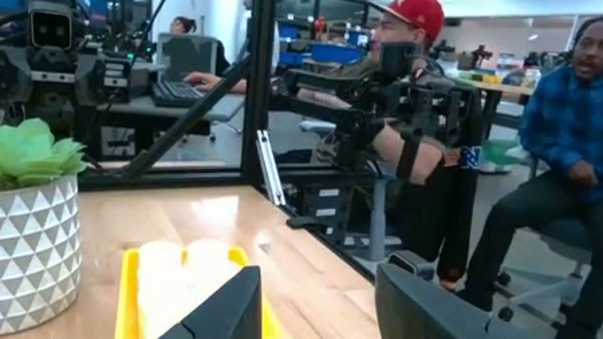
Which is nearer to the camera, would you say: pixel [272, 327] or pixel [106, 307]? pixel [272, 327]
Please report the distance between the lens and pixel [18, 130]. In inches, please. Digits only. 14.4
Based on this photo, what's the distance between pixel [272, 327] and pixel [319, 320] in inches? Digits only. 4.6
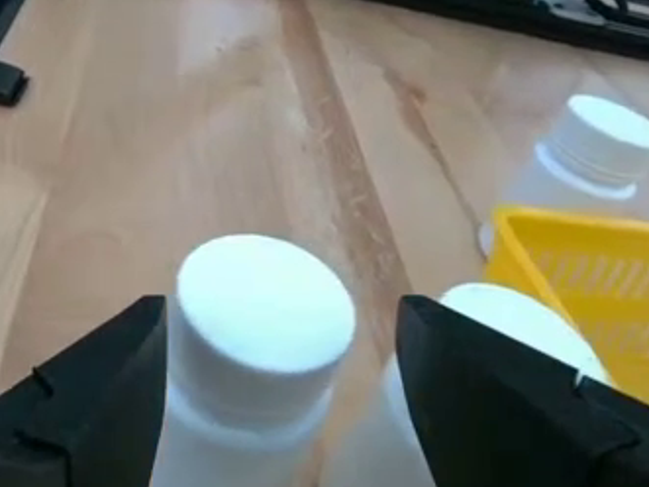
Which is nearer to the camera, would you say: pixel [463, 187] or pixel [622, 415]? pixel [622, 415]
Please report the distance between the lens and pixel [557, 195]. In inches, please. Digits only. 9.9
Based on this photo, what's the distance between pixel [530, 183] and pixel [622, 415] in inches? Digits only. 7.9
